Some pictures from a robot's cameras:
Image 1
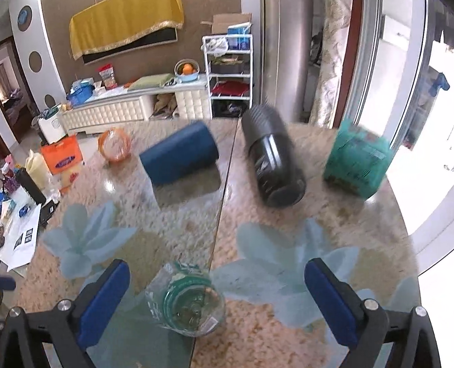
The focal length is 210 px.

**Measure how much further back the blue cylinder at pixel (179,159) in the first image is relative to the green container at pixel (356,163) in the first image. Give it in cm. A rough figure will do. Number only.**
6

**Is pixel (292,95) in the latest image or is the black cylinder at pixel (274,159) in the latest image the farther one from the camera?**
pixel (292,95) in the latest image

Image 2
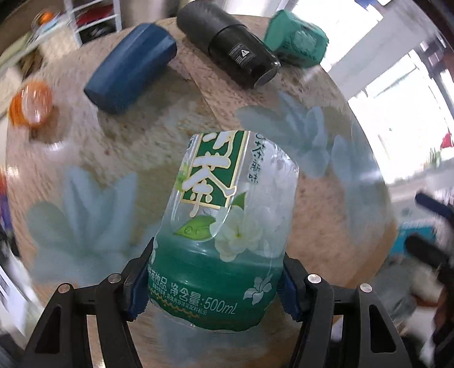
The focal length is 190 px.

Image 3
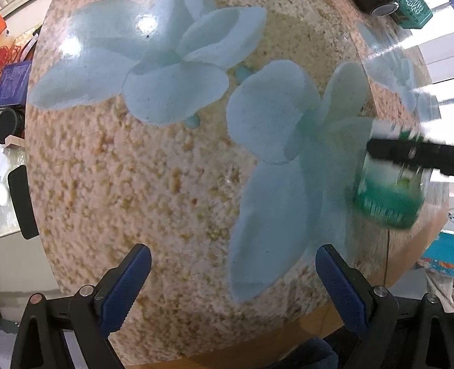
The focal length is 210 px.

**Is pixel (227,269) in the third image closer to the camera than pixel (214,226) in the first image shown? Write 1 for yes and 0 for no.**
1

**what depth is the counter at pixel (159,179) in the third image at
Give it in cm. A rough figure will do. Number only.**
13

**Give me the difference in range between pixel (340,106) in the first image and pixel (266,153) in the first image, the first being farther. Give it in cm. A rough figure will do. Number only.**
103

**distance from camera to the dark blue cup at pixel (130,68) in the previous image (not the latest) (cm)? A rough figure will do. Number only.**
17

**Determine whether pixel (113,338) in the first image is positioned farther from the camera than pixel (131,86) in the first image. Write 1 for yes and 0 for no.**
0

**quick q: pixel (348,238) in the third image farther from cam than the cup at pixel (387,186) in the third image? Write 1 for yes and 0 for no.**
1

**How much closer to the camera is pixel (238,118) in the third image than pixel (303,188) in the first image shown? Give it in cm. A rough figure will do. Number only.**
12

